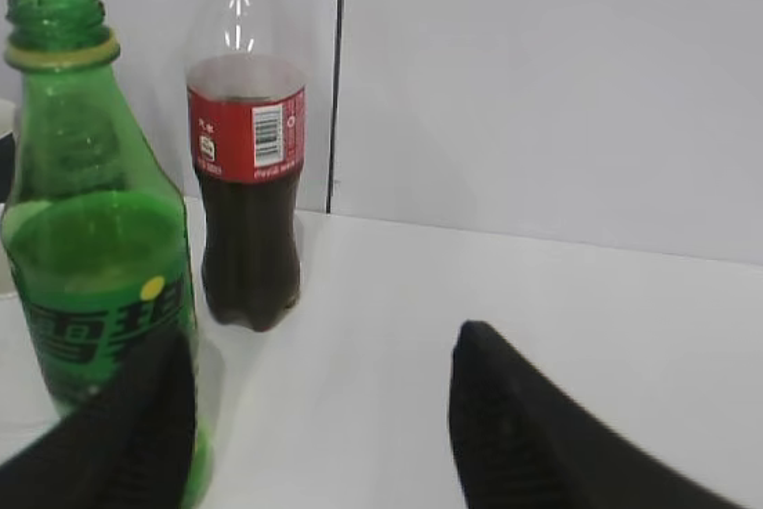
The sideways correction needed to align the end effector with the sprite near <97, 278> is eight centimetres left.
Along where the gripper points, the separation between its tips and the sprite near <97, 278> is eleven centimetres.
